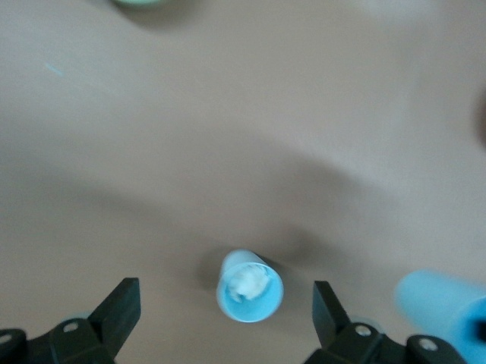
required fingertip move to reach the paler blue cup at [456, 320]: Right by 28 centimeters, down by 13 centimeters and forward by 20 centimeters.
